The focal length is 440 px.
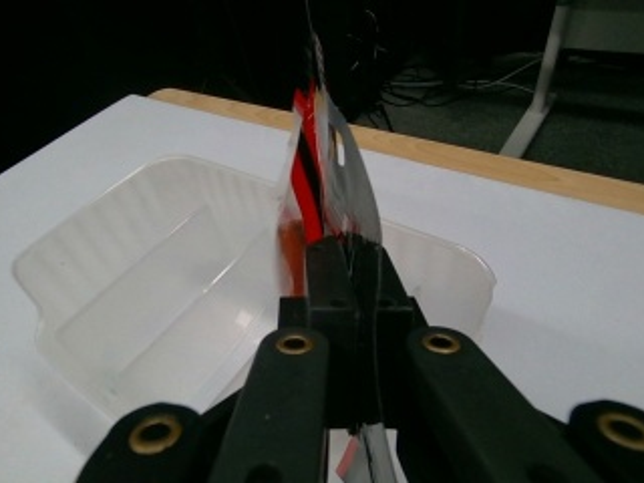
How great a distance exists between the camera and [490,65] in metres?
1.958

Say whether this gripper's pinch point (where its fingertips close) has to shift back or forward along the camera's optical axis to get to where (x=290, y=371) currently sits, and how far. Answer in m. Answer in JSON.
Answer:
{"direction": "back", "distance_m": 0.049}

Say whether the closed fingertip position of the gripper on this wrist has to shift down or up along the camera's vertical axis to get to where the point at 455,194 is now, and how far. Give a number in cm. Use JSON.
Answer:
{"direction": "up", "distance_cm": 4.7}

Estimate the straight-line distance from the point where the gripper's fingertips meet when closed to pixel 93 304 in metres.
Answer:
0.200

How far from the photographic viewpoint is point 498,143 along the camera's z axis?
1.556 m

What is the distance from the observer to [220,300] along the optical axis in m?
0.312

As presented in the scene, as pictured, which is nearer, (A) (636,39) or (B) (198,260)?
(B) (198,260)

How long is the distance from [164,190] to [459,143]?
56.93 inches

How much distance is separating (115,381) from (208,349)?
0.061 metres

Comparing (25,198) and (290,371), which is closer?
(290,371)

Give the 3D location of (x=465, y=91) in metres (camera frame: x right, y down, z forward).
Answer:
(0.593, -0.620, 1.825)

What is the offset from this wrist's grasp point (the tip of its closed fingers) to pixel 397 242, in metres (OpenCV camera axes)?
(0.035, -0.006, 0.122)

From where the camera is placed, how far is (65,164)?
1.557ft

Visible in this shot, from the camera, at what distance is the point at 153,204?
0.297m

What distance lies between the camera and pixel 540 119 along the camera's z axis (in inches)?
63.82

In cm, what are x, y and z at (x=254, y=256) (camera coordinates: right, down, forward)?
(-4.8, 1.1, 30.9)

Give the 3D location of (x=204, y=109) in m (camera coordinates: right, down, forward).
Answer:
(-0.150, -0.168, 0.549)

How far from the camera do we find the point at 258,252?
0.305m

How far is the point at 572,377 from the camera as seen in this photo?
0.850 ft

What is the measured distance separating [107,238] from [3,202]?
0.251m

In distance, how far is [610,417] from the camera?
57mm

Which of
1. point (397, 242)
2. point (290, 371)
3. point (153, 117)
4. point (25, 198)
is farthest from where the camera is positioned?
point (153, 117)

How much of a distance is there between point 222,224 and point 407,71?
189.4 centimetres

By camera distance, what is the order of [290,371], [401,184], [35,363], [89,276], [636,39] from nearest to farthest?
1. [290,371]
2. [89,276]
3. [35,363]
4. [401,184]
5. [636,39]

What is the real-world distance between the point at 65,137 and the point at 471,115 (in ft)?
4.982

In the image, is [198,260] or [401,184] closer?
[198,260]

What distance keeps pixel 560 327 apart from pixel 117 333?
0.923 feet
